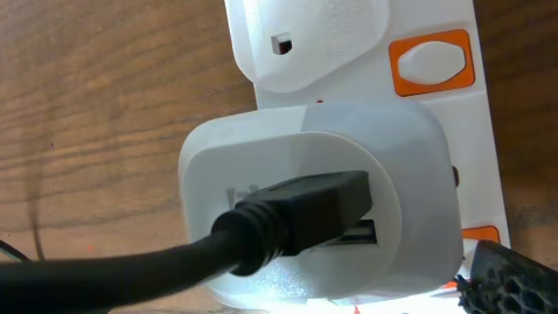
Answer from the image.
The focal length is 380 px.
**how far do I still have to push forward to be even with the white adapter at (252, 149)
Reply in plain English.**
Along the tool axis, the white adapter at (252, 149) sits beyond the tool tip by 8 millimeters.

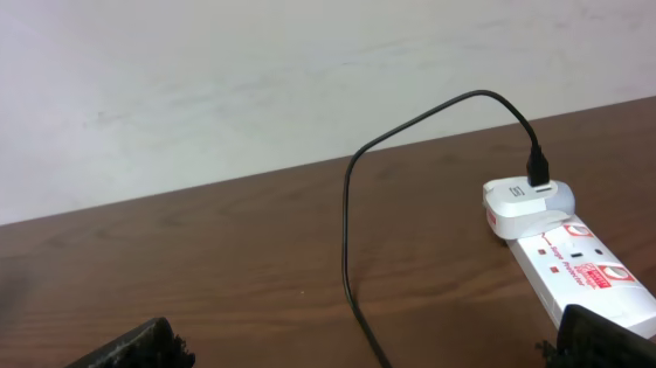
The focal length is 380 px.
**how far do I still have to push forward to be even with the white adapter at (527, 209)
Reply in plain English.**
Along the tool axis, the white adapter at (527, 209) sits beyond the tool tip by 216 millimeters.

